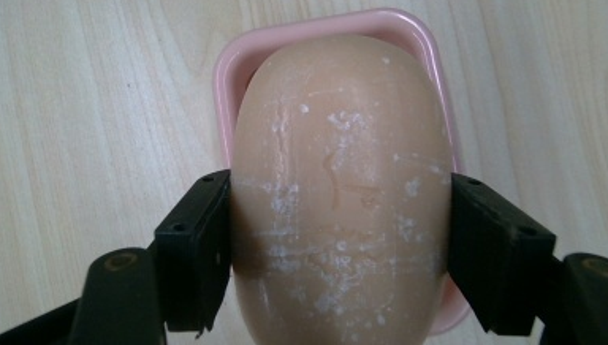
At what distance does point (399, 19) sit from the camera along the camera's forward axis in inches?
5.00

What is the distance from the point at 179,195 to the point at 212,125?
3.6 cm

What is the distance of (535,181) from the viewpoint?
16.0 centimetres

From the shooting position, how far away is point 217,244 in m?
0.07

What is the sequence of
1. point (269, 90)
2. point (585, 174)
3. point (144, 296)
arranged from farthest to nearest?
point (585, 174)
point (269, 90)
point (144, 296)

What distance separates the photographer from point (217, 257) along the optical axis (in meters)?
0.07

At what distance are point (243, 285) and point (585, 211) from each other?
164 millimetres

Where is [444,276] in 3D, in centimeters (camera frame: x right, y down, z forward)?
(3.3, 2.4, 8.1)

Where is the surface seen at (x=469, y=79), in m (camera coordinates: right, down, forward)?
(0.077, -0.043, 0.159)

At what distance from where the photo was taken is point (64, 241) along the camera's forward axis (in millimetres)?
160

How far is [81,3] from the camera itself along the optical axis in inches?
6.34

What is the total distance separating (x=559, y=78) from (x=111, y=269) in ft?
0.63

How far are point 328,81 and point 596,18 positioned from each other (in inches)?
6.52

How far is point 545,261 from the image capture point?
6.4 centimetres

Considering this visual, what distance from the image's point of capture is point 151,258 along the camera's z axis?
0.06m

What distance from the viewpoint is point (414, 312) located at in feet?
0.24

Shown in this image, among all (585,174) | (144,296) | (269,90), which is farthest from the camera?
(585,174)

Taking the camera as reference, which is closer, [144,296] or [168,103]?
[144,296]

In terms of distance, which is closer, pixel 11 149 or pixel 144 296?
pixel 144 296

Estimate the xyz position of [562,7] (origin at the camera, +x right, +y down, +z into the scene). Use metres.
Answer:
(0.121, -0.077, 0.159)

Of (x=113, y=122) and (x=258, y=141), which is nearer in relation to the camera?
(x=258, y=141)

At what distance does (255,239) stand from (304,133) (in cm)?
2.5

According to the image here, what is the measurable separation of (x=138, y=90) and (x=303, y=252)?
0.13 metres
